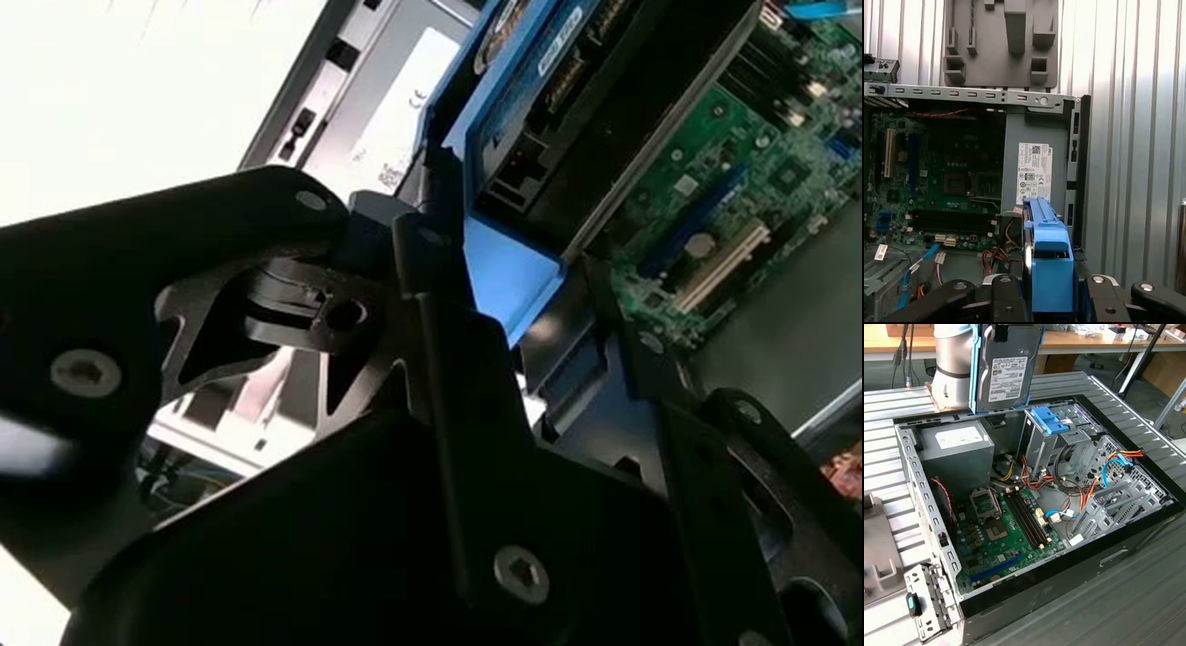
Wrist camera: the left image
Prompt: Straight-line distance, the disk @ [612, 44] to pixel [593, 106] in centimetres? No need to be exact. Leave out the unit.
Response: 1

Prompt: Would you say the disk @ [612, 44] or pixel [107, 125] is farther from the camera?
Response: pixel [107, 125]

Prompt: Estimate depth: pixel [821, 570]. Report lengths in centimetres. No need to be exact. Leave out the unit.
Response: 10

Prompt: Would pixel [511, 594] be farther from the viewpoint than pixel [767, 300]? (yes/no)
Response: No

Prompt: I need the depth offset of pixel [593, 106] relative to pixel [257, 204], please. Report lengths in centimetres. No need to be exact. Leave out the unit.
Response: 3

Prompt: depth from camera for pixel [97, 535]
Report lengths in centimetres. No need to be exact. Leave out the unit.
Response: 7

